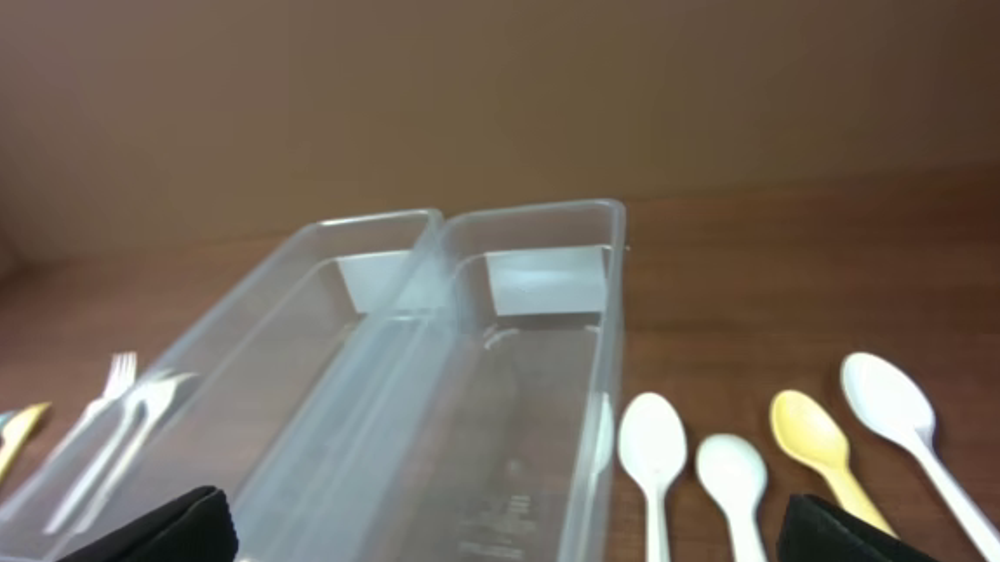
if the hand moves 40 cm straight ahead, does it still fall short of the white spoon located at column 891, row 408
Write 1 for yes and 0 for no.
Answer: 0
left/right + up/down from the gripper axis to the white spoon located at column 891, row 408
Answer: right by 0.206 m, then down by 0.102 m
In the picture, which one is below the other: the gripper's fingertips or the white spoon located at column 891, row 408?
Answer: the gripper's fingertips
